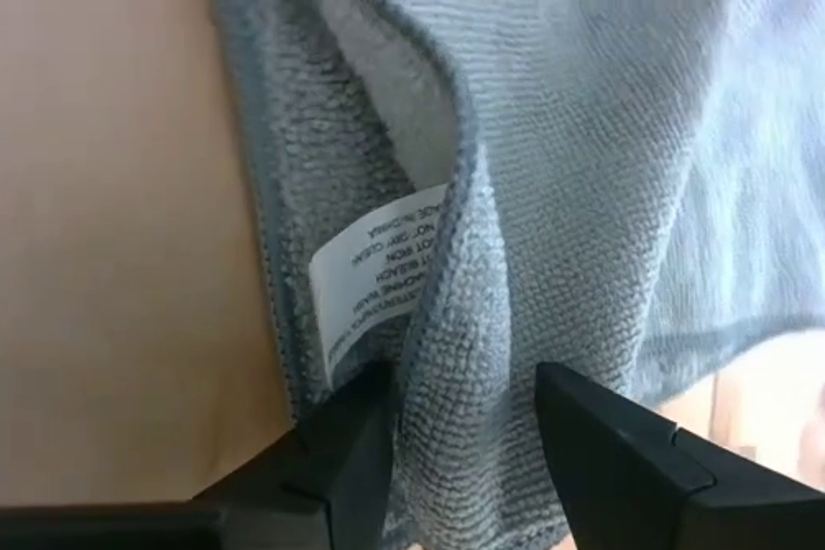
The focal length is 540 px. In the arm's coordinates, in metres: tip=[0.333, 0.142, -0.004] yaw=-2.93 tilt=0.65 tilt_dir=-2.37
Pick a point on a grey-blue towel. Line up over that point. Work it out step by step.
Grey-blue towel: pixel (470, 353)
Where the gripper would land: (480, 387)
Gap right in the picture ≈ -0.010 m
Gap up in the picture ≈ 0.009 m
Picture right, in the arm's axes = (cos(yaw), sin(yaw)) = (cos(-2.93), sin(-2.93)) = (-0.978, -0.210)
Picture up, in the arm's axes = (-sin(yaw), cos(yaw)) = (0.210, -0.978)
Move = gap right * picture right + gap up * picture up = -0.010 * (-0.978, -0.210) + 0.009 * (0.210, -0.978) = (0.012, -0.007) m
Goal = tip + move = (0.333, 0.142) + (0.012, -0.007) = (0.345, 0.135) m
Length of the move = sqrt(0.012^2 + (-0.007)^2) = 0.014 m
Lined up before the move (within 0.02 m)? 0.014 < 0.02, so yes
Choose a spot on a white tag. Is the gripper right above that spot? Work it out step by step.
White tag: pixel (372, 270)
Where the gripper would land: (480, 387)
Gap right in the picture ≈ -0.024 m
Gap up in the picture ≈ 0.023 m
Picture right, in the arm's axes = (cos(yaw), sin(yaw)) = (cos(-2.93), sin(-2.93)) = (-0.978, -0.210)
Picture up, in the arm's axes = (-sin(yaw), cos(yaw)) = (0.210, -0.978)
Move = gap right * picture right + gap up * picture up = -0.024 * (-0.978, -0.210) + 0.023 * (0.210, -0.978) = (0.028, -0.017) m
Goal = tip + move = (0.333, 0.142) + (0.028, -0.017) = (0.361, 0.125) m
Length of the move = sqrt(0.028^2 + (-0.017)^2) = 0.033 m
Lined up (within 0.02 m)? 0.033 >= 0.02, so no
